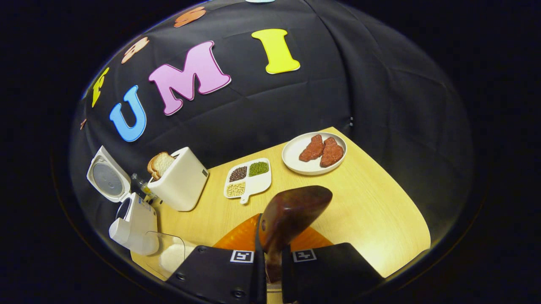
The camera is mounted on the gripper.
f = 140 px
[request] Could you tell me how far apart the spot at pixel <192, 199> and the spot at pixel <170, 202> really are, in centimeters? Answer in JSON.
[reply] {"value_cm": 8.3}
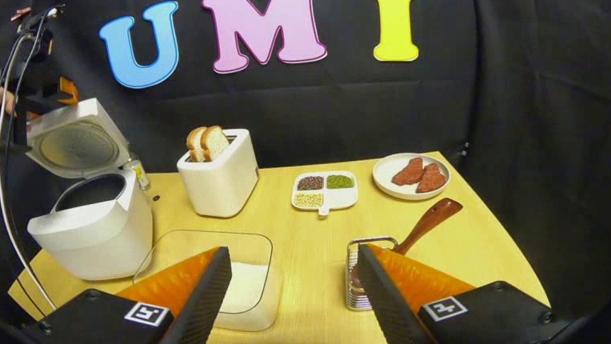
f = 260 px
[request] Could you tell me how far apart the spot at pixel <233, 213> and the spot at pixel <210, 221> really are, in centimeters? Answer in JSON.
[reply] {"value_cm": 6.0}
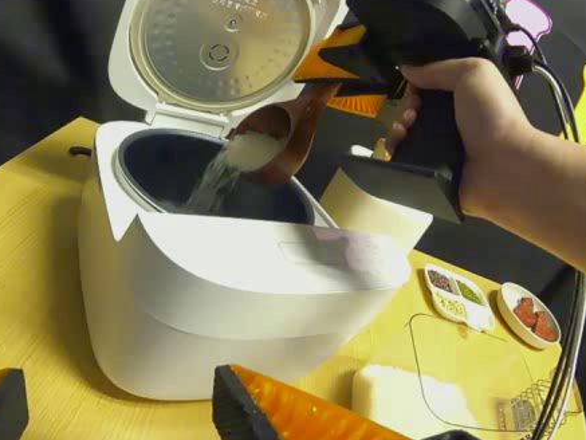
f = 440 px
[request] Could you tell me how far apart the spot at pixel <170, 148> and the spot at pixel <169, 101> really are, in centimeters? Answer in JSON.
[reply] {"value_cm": 6.3}
